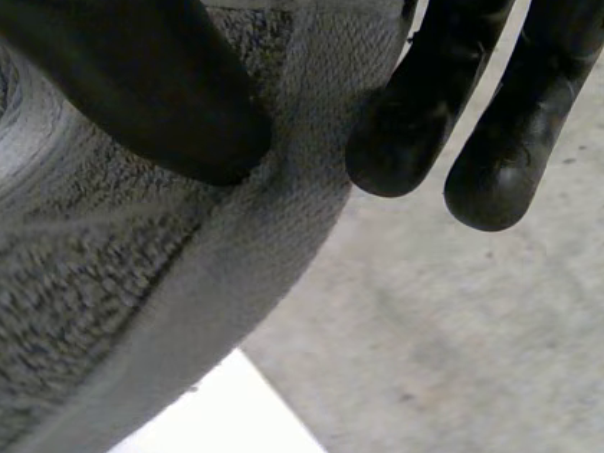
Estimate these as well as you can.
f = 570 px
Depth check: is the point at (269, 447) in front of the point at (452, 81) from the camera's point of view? No.
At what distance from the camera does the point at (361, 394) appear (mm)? Approximately 542 mm.
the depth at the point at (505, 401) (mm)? Approximately 557 mm.
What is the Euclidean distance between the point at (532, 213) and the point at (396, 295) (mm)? Approximately 159 mm.
